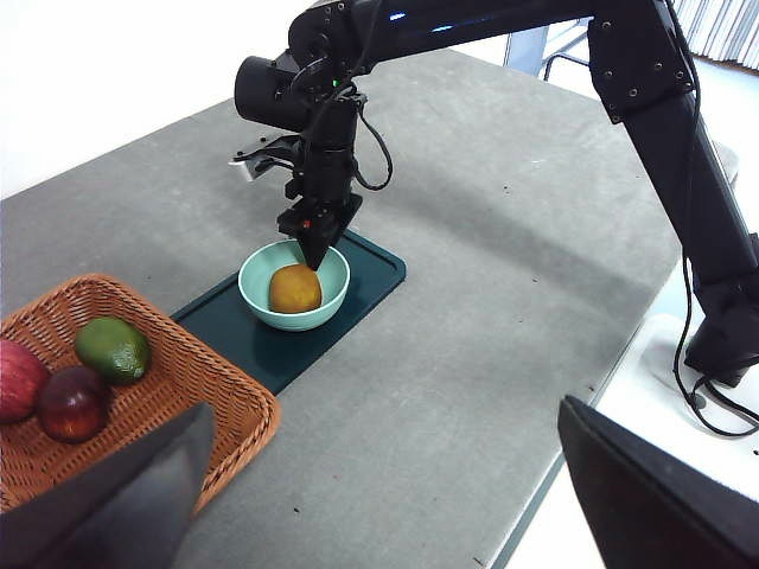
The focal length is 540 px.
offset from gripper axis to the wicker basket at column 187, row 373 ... 20 cm to the left; 19 cm down.
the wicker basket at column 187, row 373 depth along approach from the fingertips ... 35 cm.
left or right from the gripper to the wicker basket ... Left.
